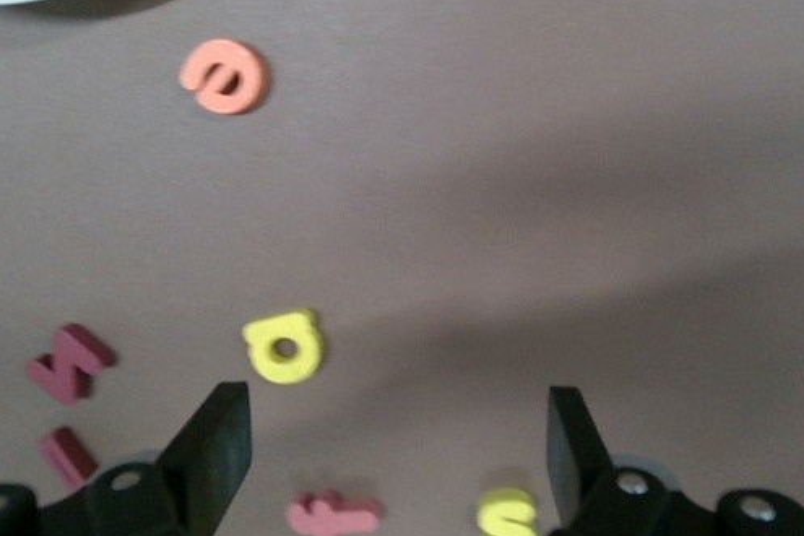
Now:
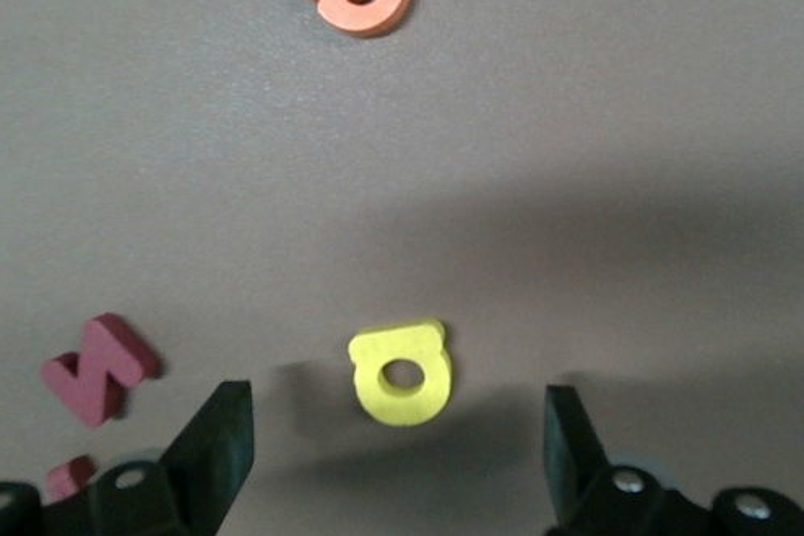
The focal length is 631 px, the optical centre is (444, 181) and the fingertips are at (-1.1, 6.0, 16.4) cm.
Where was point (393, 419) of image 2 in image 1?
[282, 379]
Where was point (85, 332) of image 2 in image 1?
[55, 338]
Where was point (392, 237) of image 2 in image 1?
[270, 251]
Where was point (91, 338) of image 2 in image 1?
[60, 342]
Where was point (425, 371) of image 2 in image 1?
[300, 345]
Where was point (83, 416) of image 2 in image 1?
[60, 398]
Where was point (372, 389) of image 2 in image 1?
[263, 360]
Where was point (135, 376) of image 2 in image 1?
[96, 366]
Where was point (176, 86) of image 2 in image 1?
[101, 157]
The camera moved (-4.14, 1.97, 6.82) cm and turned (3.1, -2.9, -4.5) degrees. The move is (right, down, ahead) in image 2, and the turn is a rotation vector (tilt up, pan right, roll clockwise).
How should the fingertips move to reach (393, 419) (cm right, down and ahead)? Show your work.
In image 1: (282, 379)
Lens distortion: small
Without the rotation = (282, 379) rotated by (-3.1, 2.9, 4.5) degrees = (297, 402)
Shift in x = 297 - 393 = -96 px
Pixels from centre = 297 - 444 = -147 px
Depth = (focal length · move right - pixels from centre · move ahead) / shift = (631 · (-4.14) - (-147) · 6.82) / (-96) = (-2612.34 - (-1002.54)) / (-96) = -1609.8 / (-96) = 16.8 cm
Right of the camera = (x - centre x) · depth / focal length = (393 - 444) · 16.8 / 631 = -1.4 cm
Down from the camera = (y - centre y) · depth / focal length = (419 - 181) · 16.8 / 631 = 6.3 cm
From the fingertips = (right, down, depth) - fingertips = (-1.4, 6.3, 16.8) - (-1.1, 6.0, 16.4) = (-0.3, 0.3, 0.4) cm
Would the fingertips close on that exact spot? yes
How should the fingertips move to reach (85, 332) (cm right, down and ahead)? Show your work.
In image 1: (55, 338)
Lens distortion: small
Without the rotation = (55, 338) rotated by (-3.1, 2.9, 4.5) degrees = (81, 340)
Shift in y = 340 - 332 = 8 px, too small to triangulate
Depth ≈ 16.4 cm
Right of the camera = (x - centre x) · depth / focal length = (85 - 444) · 16.4 / 631 = -9.3 cm
Down from the camera = (y - centre y) · depth / focal length = (332 - 181) · 16.4 / 631 = 3.9 cm
From the fingertips = (right, down, depth) - fingertips = (-9.3, 3.9, 16.4) - (-1.1, 6.0, 16.4) = (-8.2, -2.1, 0.0) cm
Would the fingertips close on that exact spot? no
